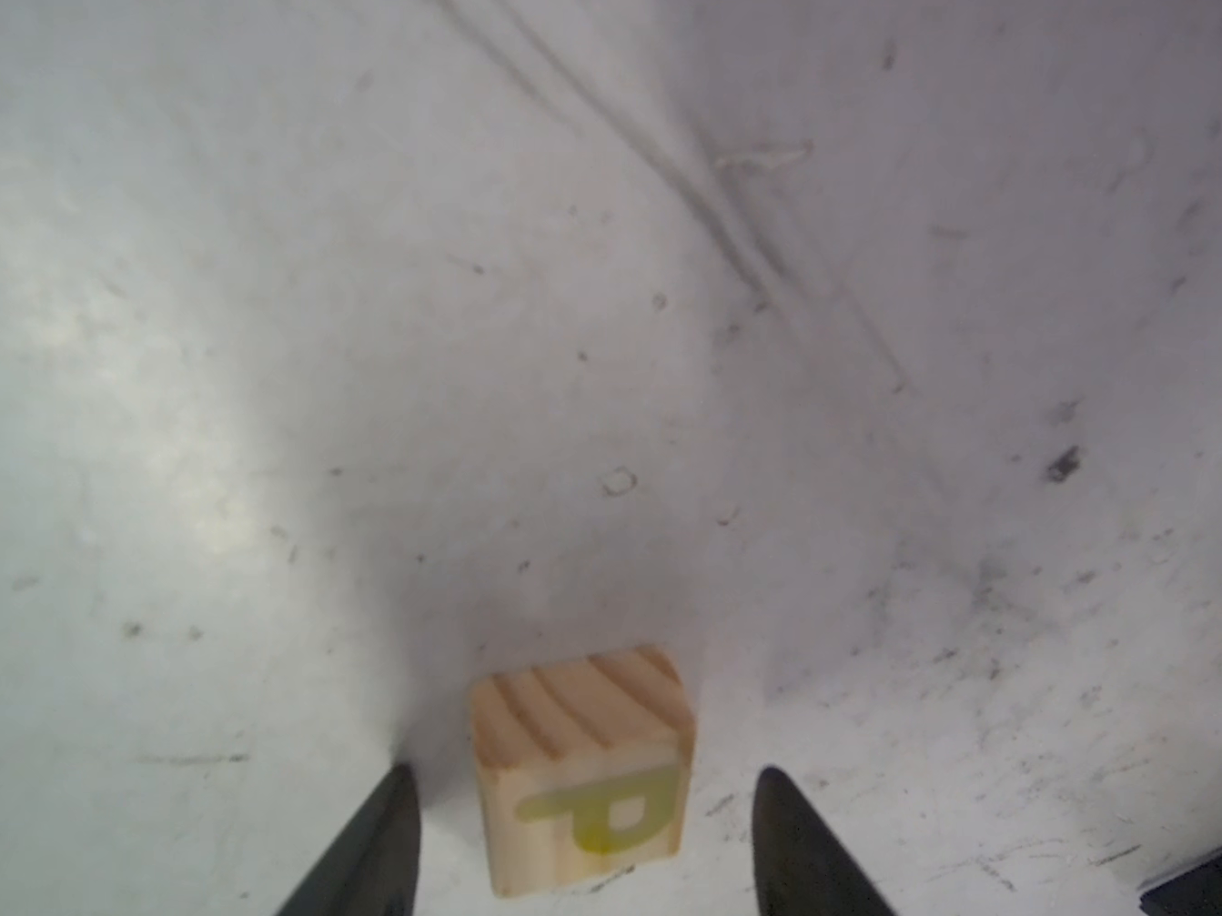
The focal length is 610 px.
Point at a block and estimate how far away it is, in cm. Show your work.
Location: (585, 731)
Edges: (480, 790), (693, 748)
Size in the image = √((693 − 480)² + (790 − 748)²) = 217 px
Actual size ≈ 2.8 cm
Depth = focal length × actual size ÷ size in the image = 610 × 2.8 ÷ 217 = 7.9 cm
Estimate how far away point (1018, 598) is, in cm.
11.1
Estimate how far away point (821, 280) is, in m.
0.069
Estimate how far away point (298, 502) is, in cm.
6.8
